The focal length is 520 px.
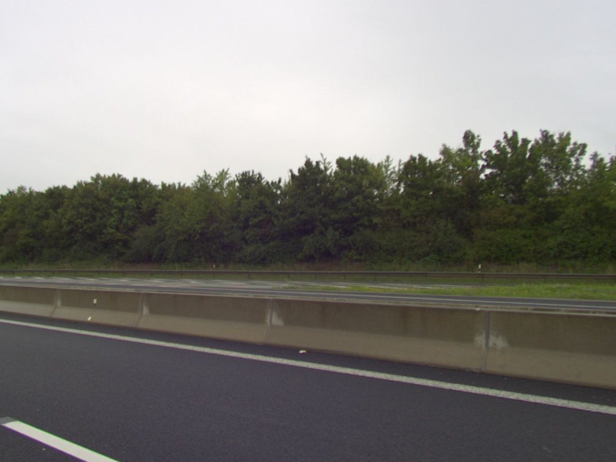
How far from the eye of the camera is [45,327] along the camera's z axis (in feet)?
37.6

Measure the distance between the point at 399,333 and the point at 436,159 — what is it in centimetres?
4302

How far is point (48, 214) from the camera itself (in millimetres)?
68944

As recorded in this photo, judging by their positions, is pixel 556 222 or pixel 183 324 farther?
pixel 556 222

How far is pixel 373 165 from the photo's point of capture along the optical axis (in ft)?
171

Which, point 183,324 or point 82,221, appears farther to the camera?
point 82,221

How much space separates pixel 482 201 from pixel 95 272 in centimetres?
4079

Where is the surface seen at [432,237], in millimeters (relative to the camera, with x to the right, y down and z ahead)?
(10436, 604, 46559)

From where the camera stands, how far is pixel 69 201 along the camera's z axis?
6653 cm

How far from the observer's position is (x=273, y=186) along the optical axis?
56613 millimetres

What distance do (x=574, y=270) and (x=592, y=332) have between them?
39.3 m

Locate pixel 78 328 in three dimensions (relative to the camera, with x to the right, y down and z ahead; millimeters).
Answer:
(-5249, 2167, 11249)

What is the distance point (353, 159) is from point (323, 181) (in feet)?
12.3

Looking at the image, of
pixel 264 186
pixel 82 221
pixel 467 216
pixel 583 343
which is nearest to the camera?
pixel 583 343

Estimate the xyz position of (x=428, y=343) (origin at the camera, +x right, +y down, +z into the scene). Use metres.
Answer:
(1.63, 1.51, 7.42)

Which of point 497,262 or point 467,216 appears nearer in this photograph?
point 497,262

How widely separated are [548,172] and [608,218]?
18.7ft

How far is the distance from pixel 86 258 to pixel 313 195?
3245 cm

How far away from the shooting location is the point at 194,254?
187 feet

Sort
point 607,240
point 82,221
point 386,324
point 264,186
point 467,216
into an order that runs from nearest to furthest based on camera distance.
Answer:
1. point 386,324
2. point 607,240
3. point 467,216
4. point 264,186
5. point 82,221

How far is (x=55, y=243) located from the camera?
217 feet

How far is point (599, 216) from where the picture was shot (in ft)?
143

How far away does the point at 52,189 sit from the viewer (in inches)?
2813
